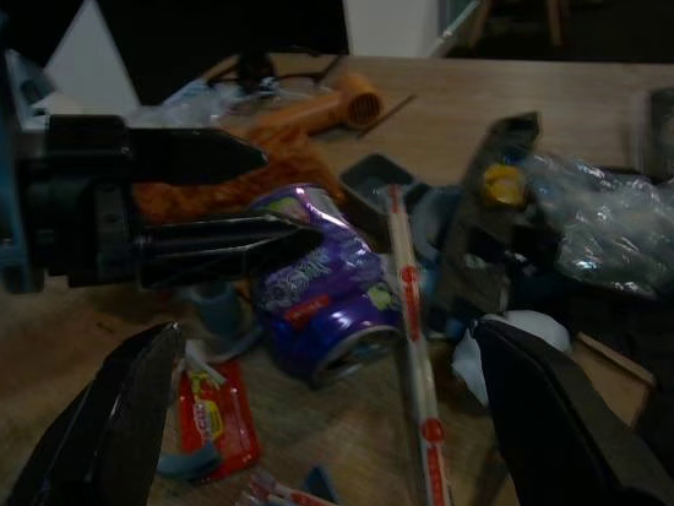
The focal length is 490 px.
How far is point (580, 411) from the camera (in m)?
0.07
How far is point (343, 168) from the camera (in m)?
0.42
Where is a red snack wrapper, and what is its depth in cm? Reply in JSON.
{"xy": [213, 413], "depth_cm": 25.9}
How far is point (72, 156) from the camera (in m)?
0.16
